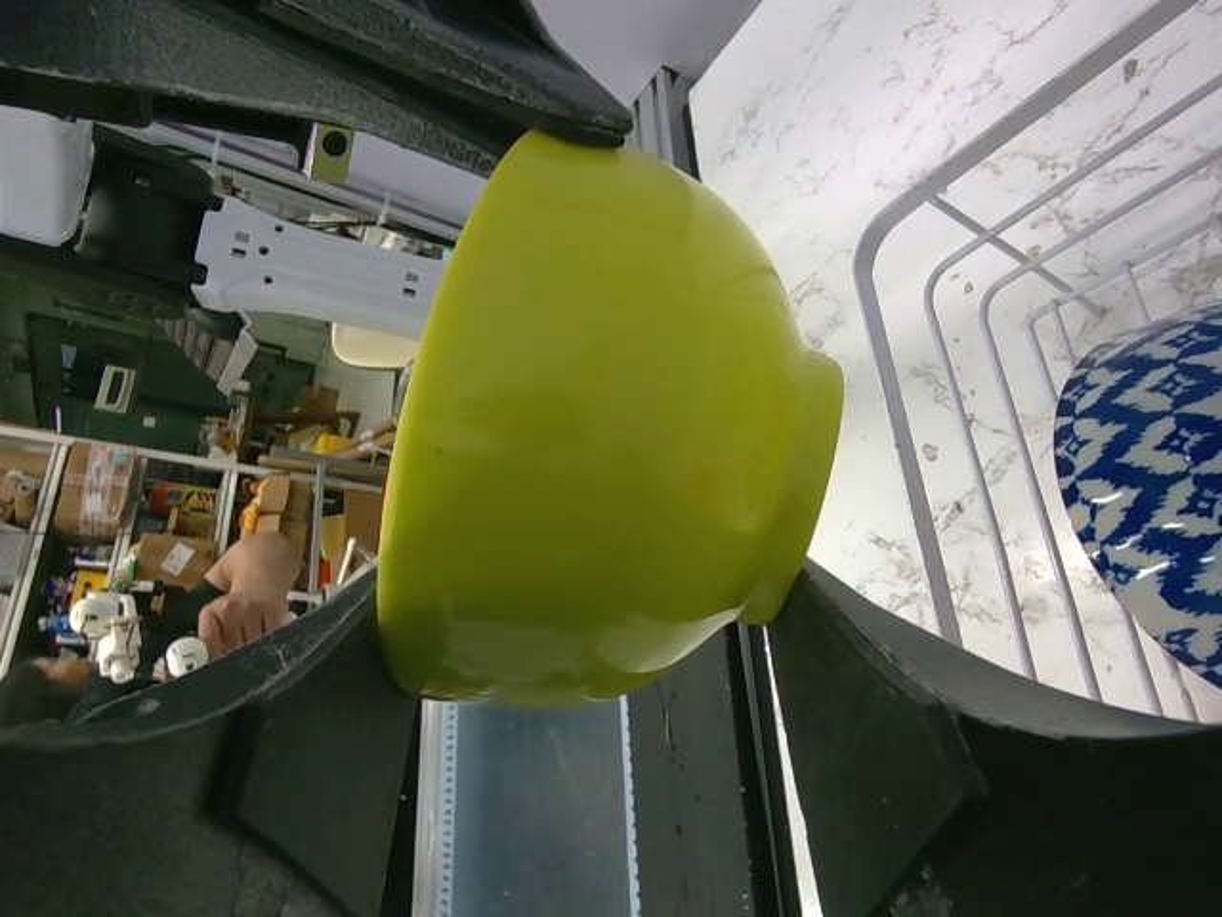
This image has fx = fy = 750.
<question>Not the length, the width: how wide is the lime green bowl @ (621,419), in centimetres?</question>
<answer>6.3 centimetres.</answer>
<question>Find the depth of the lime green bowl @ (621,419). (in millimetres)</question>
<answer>100 millimetres.</answer>
